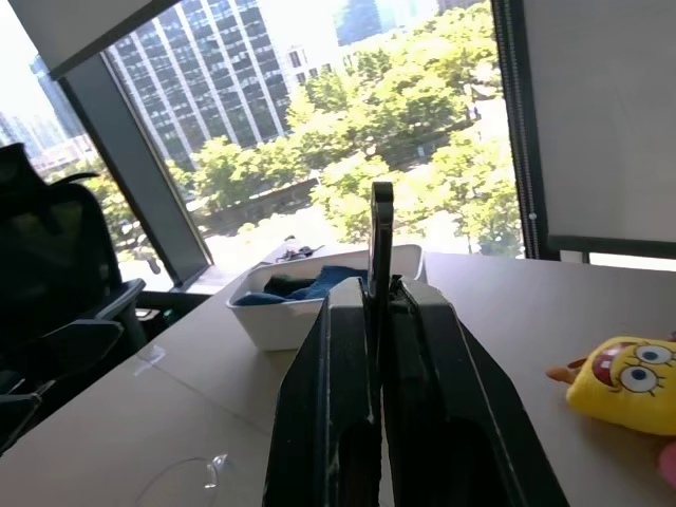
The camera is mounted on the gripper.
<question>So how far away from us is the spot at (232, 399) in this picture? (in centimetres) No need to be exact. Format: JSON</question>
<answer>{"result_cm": 54}</answer>
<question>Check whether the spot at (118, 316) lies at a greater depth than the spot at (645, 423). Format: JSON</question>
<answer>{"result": true}</answer>
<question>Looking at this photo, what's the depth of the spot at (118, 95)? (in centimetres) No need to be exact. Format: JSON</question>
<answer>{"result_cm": 143}</answer>
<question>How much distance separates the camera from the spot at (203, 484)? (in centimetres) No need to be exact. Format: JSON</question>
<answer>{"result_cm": 43}</answer>
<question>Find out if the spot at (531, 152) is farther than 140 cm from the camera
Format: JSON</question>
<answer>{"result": false}</answer>
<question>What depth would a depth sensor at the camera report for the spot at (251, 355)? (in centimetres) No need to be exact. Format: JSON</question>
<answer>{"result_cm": 61}</answer>
